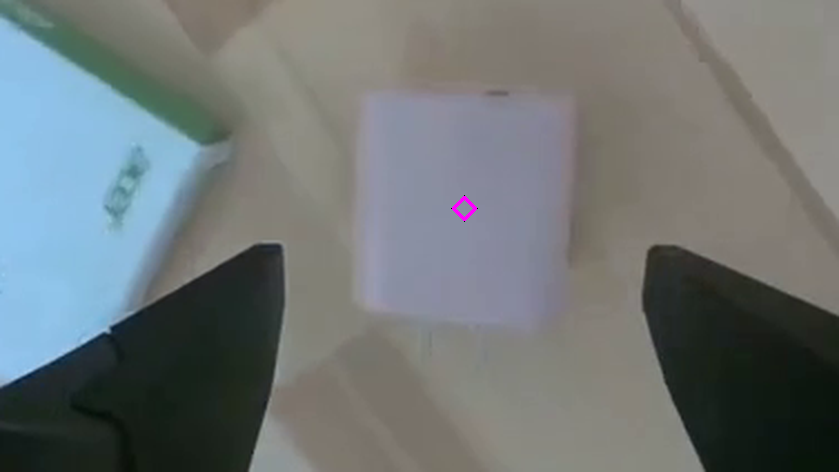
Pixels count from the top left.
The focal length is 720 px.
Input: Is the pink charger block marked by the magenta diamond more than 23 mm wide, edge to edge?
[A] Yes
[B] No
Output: [A]
